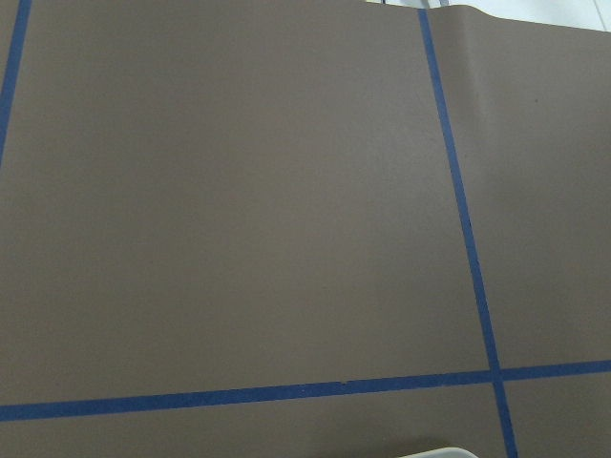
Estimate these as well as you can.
- In this picture, how far from the camera is the spot at (19, 265)?
(A) 32.4 centimeters
(B) 22.9 centimeters
(C) 45.9 centimeters
(D) 65.1 centimeters
- A
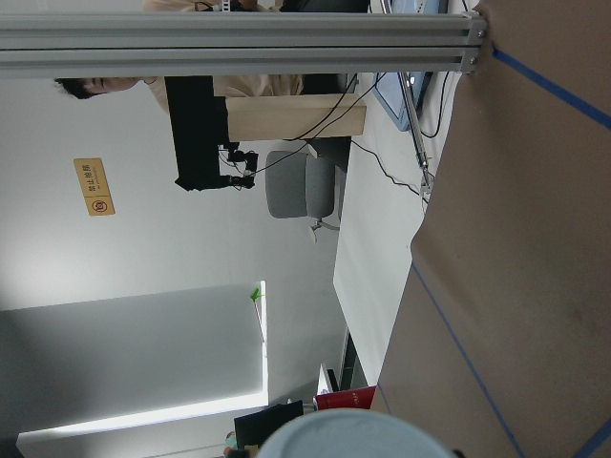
- In this picture, how far from the camera is the spot at (198, 111)?
(A) 216.0 centimeters
(B) 118.7 centimeters
- B
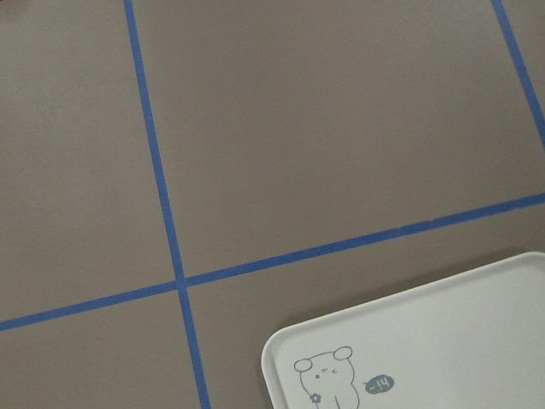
- In this picture, how far from the camera is the spot at (149, 264)?
(A) 94.6 centimeters
(B) 204.9 centimeters
(C) 20.1 centimeters
(D) 43.6 centimeters
- D
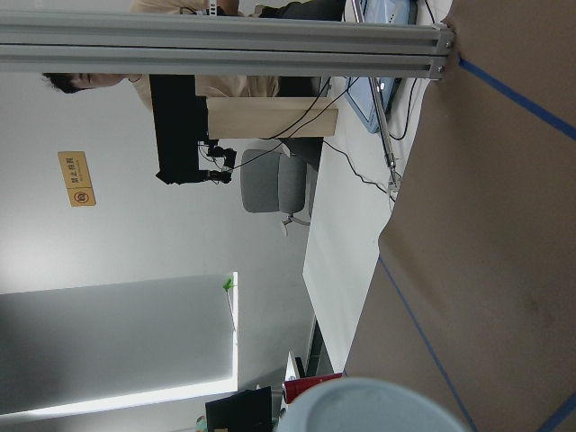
- In this picture, how far from the camera is the spot at (386, 157)?
(A) 167.5 centimeters
(B) 90.1 centimeters
- B
